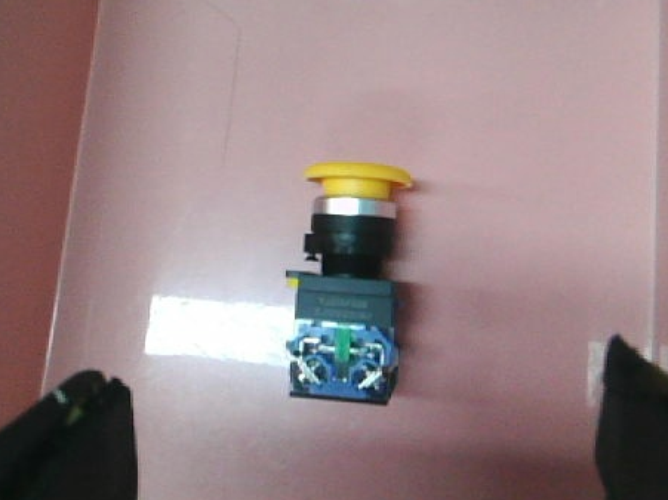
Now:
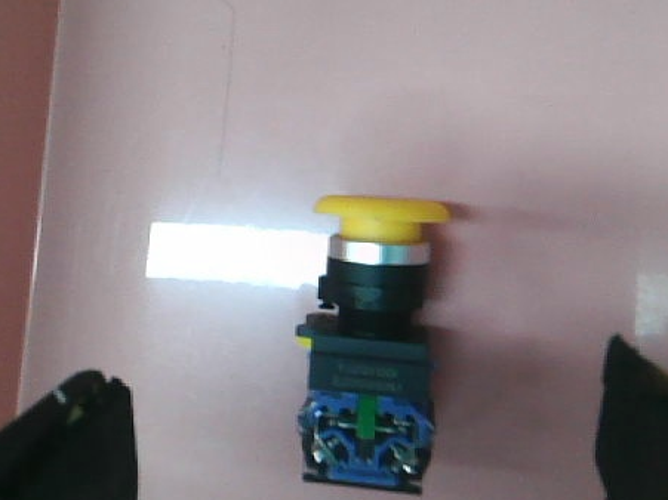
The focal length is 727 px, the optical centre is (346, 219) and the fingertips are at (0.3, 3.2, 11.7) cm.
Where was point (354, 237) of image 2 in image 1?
[334, 194]
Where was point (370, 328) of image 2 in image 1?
[347, 270]
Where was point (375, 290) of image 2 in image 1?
[350, 236]
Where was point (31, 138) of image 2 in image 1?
[68, 132]
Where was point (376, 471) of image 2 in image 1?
[350, 387]
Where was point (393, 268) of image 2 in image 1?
[365, 218]
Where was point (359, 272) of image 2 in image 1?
[337, 222]
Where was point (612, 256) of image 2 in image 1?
[551, 221]
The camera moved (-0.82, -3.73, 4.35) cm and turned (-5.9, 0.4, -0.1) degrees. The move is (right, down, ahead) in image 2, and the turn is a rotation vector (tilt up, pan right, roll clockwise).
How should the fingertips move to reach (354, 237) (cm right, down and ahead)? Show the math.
Match in image 1: (334, 194)
Lens distortion: small
With the camera's turn undone = (334, 194) rotated by (5.9, -0.4, 0.1) degrees = (329, 118)
Parallax in y = 118 - 237 = -119 px
Pixels from centre = 118 - 219 = -101 px
Depth = (focal length · move down - pixels from centre · move ahead) / parallax = (727 · (-3.73) - (-101) · 4.35) / (-119) = (-2711.71 - (-439.35)) / (-119) = -2272.36 / (-119) = 19.1 cm
Right of the camera = (x - centre x) · depth / focal length = (354 - 346) · 19.1 / 727 = 0.2 cm
Down from the camera = (y - centre y) · depth / focal length = (237 - 219) · 19.1 / 727 = 0.5 cm
Offset = (right, down, depth) - fingertips = (0.2, 0.5, 19.1) - (0.3, 3.2, 11.7) = (-0.1, -2.7, 7.4) cm
Between the fingers? no
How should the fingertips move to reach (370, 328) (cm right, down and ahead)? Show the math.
Match in image 1: (347, 270)
Lens distortion: small
With the camera's turn undone = (347, 270) rotated by (5.9, -0.4, 0.1) degrees = (342, 195)
Parallax in y = 195 - 328 = -133 px
Pixels from centre = 195 - 219 = -24 px
Depth = (focal length · move down - pixels from centre · move ahead) / parallax = (727 · (-3.73) - (-24) · 4.35) / (-133) = (-2711.71 - (-104.4)) / (-133) = -2607.31 / (-133) = 19.6 cm
Right of the camera = (x - centre x) · depth / focal length = (370 - 346) · 19.6 / 727 = 0.6 cm
Down from the camera = (y - centre y) · depth / focal length = (328 - 219) · 19.6 / 727 = 2.9 cm
Offset = (right, down, depth) - fingertips = (0.6, 2.9, 19.6) - (0.3, 3.2, 11.7) = (0.3, -0.3, 7.9) cm
Between the fingers? no
